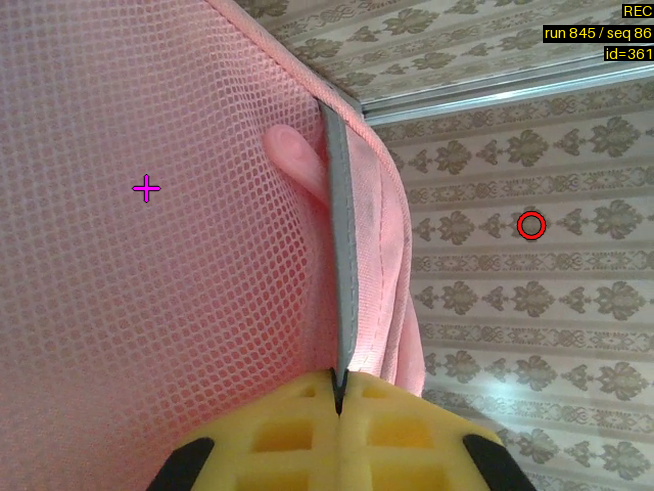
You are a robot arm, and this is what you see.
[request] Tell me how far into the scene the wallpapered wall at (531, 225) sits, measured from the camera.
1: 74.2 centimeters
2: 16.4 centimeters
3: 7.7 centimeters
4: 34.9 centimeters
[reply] 1
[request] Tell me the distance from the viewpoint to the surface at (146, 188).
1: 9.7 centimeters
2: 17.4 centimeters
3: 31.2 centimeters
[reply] 1
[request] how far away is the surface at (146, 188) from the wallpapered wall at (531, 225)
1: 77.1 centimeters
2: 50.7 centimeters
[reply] 1
